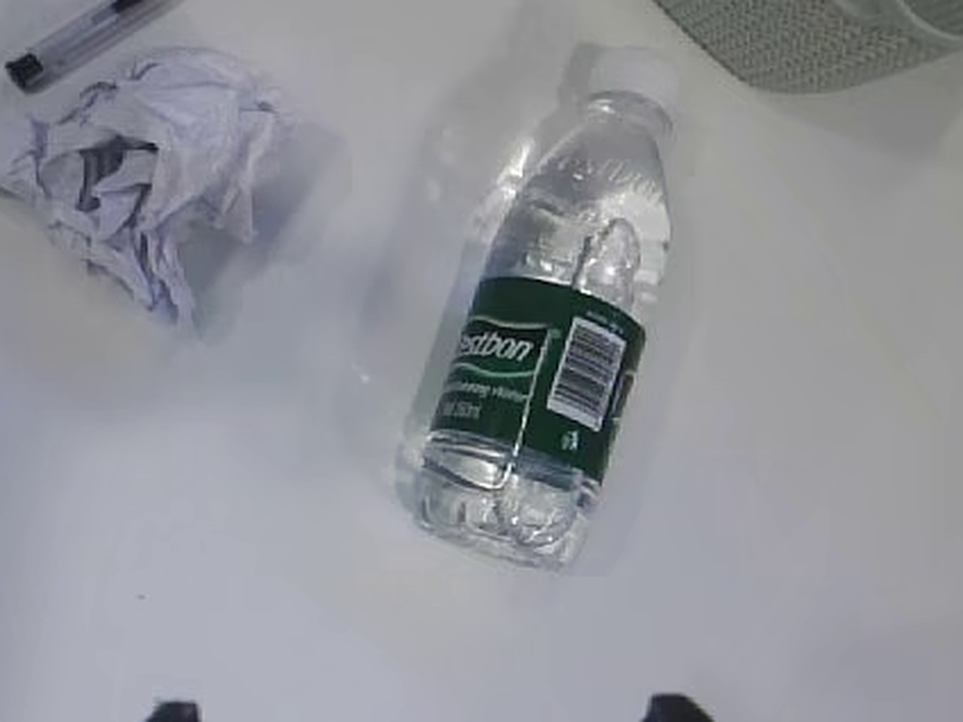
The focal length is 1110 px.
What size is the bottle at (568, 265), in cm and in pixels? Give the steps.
Actual size: about 17.9 cm
Endpoints: (486, 553), (630, 49)
Size in the image = sqrt((630 - 486)^2 + (553 - 49)^2) = 524 px
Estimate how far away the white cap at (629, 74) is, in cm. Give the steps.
Actual size: about 3.0 cm
Endpoints: (593, 65), (676, 86)
Size in the image = sqrt((676 - 593)^2 + (86 - 65)^2) = 86 px
Distance = focal length * actual size / size in the image = 1110 * 3.0 / 86 = 38.7 cm
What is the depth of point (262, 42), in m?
0.38
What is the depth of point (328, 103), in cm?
38.6
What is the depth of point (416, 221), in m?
0.40
